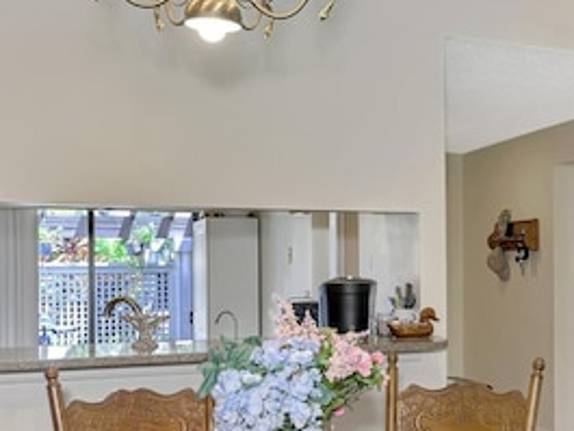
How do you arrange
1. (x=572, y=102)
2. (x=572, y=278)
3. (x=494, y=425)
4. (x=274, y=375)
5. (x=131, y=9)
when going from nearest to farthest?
1. (x=274, y=375)
2. (x=494, y=425)
3. (x=131, y=9)
4. (x=572, y=102)
5. (x=572, y=278)

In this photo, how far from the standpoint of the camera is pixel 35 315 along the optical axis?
3.44m

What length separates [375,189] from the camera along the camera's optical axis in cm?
350

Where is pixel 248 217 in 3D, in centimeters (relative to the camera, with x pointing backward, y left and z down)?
(-348, 15, 1)

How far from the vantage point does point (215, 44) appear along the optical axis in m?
3.38

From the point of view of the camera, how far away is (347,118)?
11.4 feet

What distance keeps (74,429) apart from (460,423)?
3.67ft

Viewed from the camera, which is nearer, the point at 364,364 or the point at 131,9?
the point at 364,364

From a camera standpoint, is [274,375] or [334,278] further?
[334,278]

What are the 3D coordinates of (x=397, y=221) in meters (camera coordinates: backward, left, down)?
(-3.60, -0.51, 0.03)

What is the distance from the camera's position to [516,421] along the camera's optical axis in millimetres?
2279

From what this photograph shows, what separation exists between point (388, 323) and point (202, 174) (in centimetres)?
104

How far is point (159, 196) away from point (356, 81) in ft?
3.20

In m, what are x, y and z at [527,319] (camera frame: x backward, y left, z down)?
(-5.98, -1.88, 0.81)

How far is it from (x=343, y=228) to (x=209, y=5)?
146cm

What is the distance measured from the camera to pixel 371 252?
3.59 meters

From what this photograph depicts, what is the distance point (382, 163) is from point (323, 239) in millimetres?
424

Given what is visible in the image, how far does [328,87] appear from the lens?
3472 millimetres

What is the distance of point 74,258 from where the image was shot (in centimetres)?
340

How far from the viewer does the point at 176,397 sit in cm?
245

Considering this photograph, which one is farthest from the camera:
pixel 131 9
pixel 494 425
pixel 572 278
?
pixel 572 278

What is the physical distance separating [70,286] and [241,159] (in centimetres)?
88

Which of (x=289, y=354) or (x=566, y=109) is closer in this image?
(x=289, y=354)
